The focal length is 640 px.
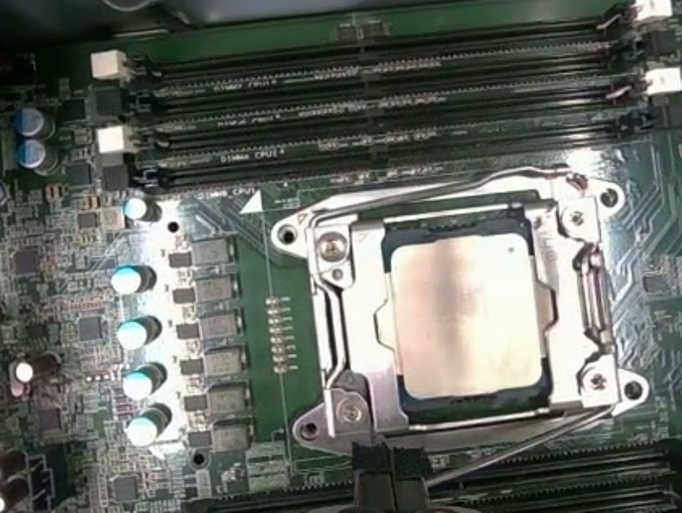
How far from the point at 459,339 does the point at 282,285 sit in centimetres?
5.3

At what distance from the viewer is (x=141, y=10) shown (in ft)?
0.574

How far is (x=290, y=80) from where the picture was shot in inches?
7.31

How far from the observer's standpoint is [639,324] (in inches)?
7.38

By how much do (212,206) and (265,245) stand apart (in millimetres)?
19

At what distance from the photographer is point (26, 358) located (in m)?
0.177

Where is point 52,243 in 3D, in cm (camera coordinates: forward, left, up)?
(18.6, 8.4, 0.4)

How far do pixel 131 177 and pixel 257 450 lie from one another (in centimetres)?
8.5

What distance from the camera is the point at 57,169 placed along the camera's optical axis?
0.611ft

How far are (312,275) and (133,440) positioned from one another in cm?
6.7

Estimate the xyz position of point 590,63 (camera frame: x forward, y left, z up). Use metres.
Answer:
(0.183, -0.073, 0.056)

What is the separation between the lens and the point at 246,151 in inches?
7.31

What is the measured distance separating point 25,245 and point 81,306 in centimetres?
2.4

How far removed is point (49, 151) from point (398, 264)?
10.3 cm

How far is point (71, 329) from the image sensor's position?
0.612 ft

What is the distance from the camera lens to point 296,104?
0.185 metres

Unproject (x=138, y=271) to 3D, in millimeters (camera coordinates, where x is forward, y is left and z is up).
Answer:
(179, 56, -4)

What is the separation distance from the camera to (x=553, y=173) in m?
0.184
